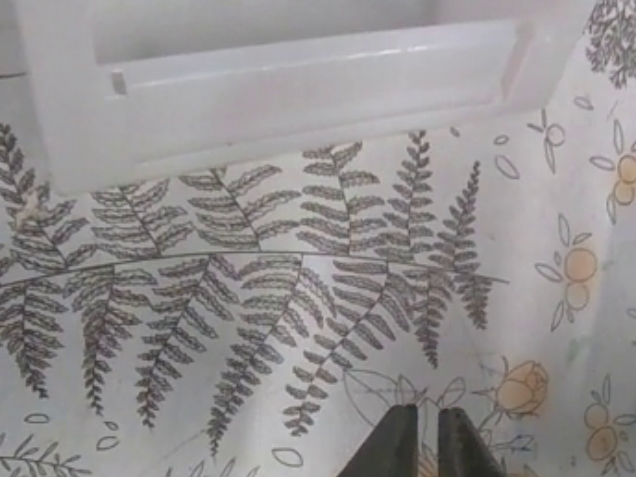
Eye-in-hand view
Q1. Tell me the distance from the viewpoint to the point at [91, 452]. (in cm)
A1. 19.7 cm

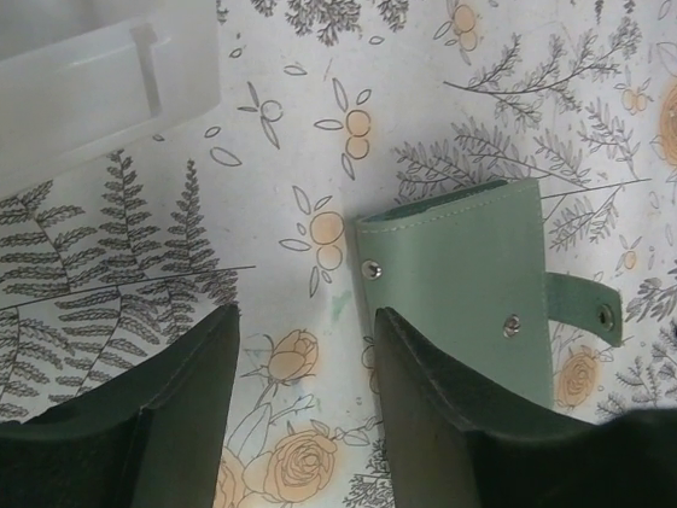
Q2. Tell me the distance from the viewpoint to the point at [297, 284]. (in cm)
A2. 17.0 cm

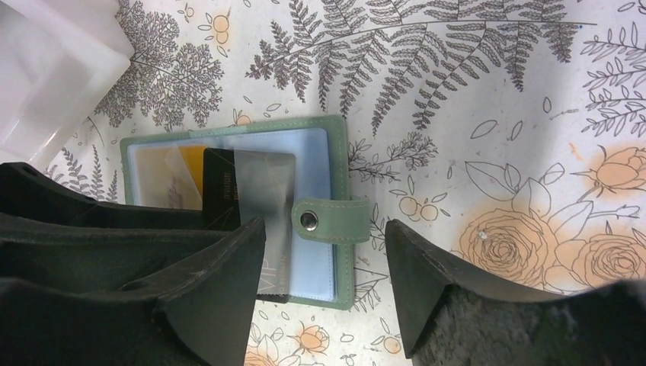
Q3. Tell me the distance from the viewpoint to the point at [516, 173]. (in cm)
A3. 14.7 cm

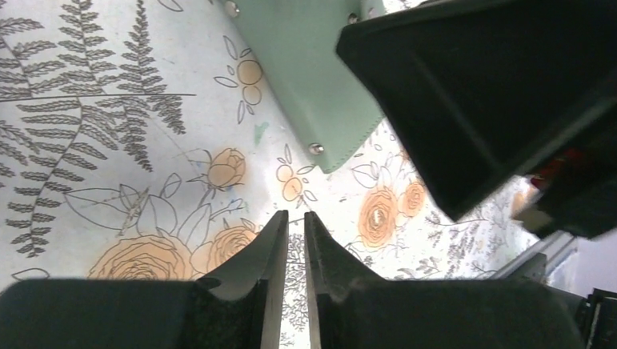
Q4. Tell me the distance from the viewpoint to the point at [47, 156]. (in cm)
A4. 10.8 cm

